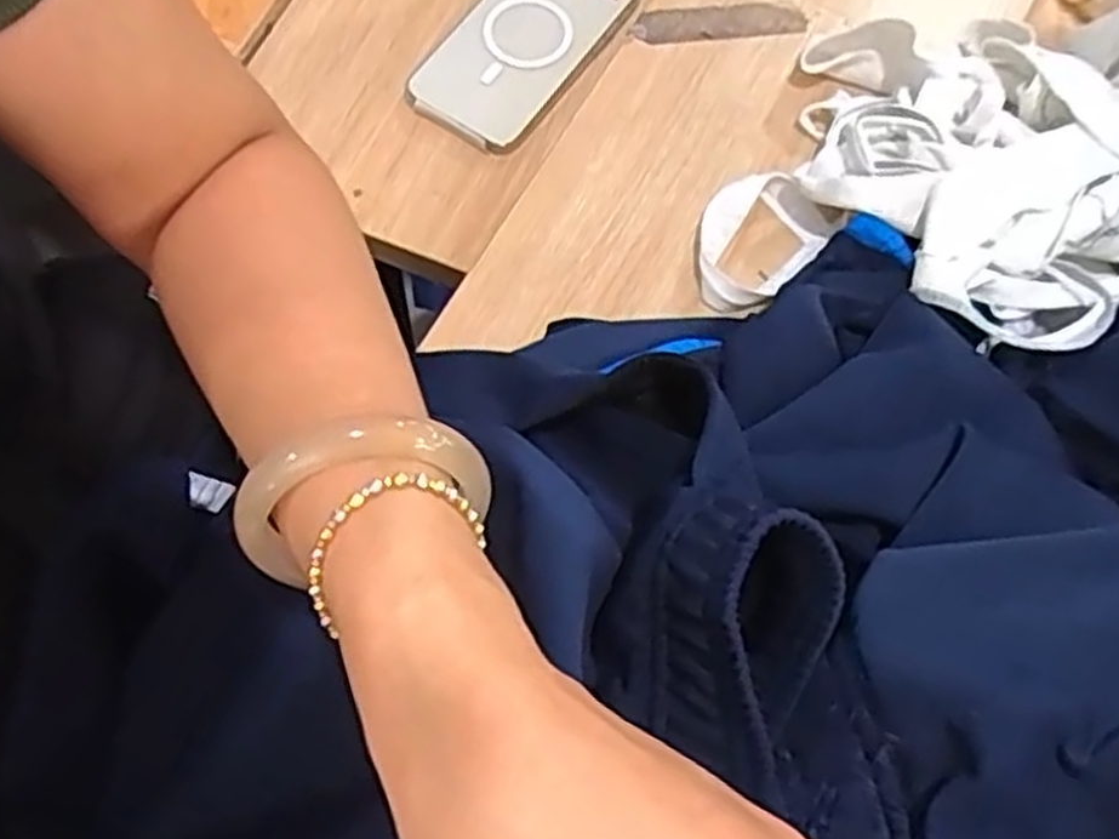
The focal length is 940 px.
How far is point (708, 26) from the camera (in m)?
0.55
